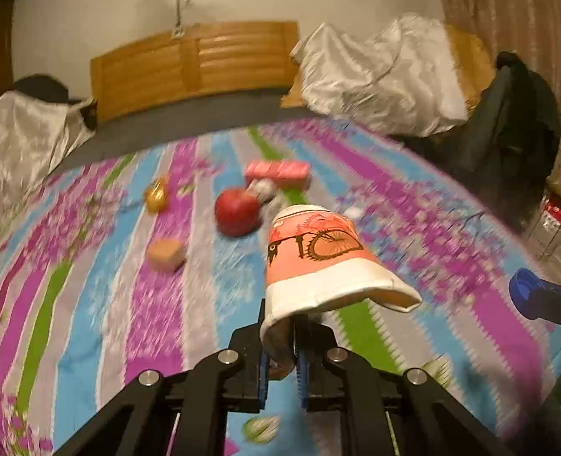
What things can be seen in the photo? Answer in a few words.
Gripper, orange-and-white item, red round object, pink block, tan block, small gold object, striped floral bedding, wooden headboard
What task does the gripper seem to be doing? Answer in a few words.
Holding up an orange-and-white item
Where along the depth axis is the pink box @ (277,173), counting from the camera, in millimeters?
roughly 509 mm
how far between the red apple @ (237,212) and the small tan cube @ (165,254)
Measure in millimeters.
roughly 125 mm
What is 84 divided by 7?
It is 12
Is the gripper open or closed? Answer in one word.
Closed
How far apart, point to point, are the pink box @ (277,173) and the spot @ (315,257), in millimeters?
roughly 436 mm
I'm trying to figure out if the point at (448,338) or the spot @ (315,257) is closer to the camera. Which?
the spot @ (315,257)
